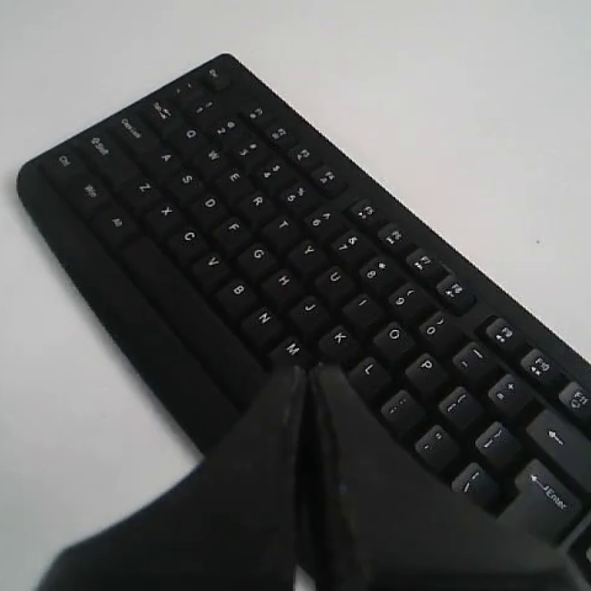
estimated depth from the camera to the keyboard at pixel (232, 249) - 28.1 centimeters
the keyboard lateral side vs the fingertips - Left
